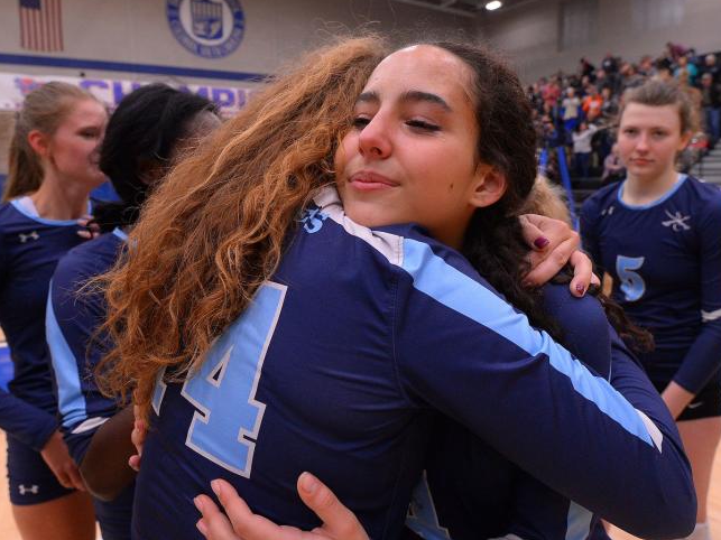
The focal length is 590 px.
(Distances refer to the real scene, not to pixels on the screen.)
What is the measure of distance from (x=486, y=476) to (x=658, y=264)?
66.5 inches

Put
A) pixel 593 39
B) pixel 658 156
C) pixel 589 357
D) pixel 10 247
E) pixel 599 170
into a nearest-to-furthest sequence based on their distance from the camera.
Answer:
pixel 589 357
pixel 10 247
pixel 658 156
pixel 599 170
pixel 593 39

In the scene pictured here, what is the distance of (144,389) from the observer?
0.99 meters

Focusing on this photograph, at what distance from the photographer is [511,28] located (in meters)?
20.9

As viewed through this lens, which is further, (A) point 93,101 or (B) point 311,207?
(A) point 93,101

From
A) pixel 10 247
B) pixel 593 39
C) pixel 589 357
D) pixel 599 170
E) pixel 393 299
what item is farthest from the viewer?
pixel 593 39

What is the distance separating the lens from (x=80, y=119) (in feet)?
6.47

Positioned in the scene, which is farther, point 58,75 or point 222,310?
point 58,75

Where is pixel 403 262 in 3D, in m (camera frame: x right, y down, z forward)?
(0.06, -0.01, 0.78)

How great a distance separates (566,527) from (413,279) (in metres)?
0.48

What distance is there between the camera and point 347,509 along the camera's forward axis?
0.80m

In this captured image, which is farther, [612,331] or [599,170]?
[599,170]

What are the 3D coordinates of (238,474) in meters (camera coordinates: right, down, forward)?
(-0.17, 0.28, 0.82)

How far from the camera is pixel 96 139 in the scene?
6.57 feet

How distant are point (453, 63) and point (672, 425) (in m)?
0.67

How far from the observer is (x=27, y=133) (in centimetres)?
203

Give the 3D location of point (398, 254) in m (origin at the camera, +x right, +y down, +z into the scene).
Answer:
(0.05, -0.02, 0.78)

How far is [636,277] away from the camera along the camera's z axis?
237 cm

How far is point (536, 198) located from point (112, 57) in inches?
630

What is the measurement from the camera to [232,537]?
79cm

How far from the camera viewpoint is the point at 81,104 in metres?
1.99

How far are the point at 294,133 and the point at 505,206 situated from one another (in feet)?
1.38

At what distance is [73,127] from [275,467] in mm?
1616
